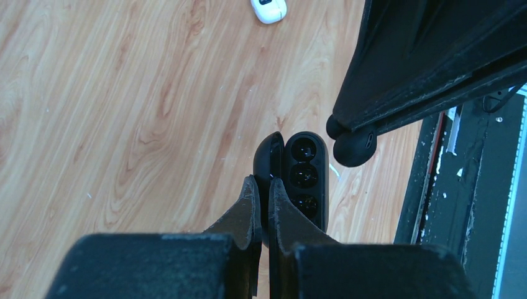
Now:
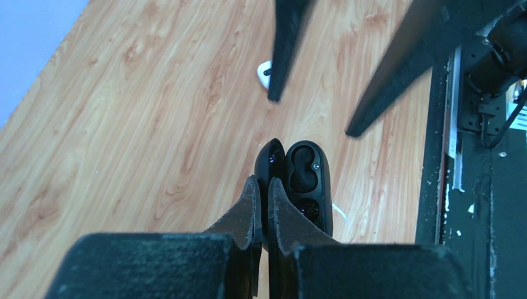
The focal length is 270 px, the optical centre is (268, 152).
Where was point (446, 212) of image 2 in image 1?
[436, 175]
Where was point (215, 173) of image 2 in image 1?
[198, 120]
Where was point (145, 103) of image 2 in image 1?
[106, 25]
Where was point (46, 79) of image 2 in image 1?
out of view
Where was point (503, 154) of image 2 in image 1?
[499, 119]
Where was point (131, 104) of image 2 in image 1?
[87, 25]
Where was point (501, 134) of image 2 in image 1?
[502, 98]
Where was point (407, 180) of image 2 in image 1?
[404, 140]
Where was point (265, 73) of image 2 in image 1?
[261, 1]
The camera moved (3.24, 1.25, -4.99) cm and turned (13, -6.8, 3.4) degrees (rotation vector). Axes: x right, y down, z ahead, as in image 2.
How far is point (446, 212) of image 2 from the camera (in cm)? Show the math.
In image 1: (436, 175)
Lens distortion: small
Corrected for the turn = (436, 175) rotated by (-13, 6.8, -3.4) degrees = (497, 231)
Parallax in x = 497 - 446 = 51 px
Pixels from centre = 497 - 268 = 229 px
Depth = (focal length × move right - pixels from centre × move ahead) / parallax = (270 × 3.24 - 229 × (-4.99)) / 51 = (874.8 - (-1142.71)) / 51 = 2017.51 / 51 = 39.6 cm
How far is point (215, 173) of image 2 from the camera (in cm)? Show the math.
In image 1: (198, 120)
Lens distortion: small
Corrected for the turn = (198, 120) rotated by (-13, 6.8, -3.4) degrees = (231, 185)
Parallax in x = 231 - 215 = 16 px
Pixels from centre = 231 - 268 = -37 px
Depth = (focal length × move right - pixels from centre × move ahead) / parallax = (270 × 3.24 - (-37) × (-4.99)) / 16 = (874.8 - 184.63) / 16 = 690.17 / 16 = 43.1 cm
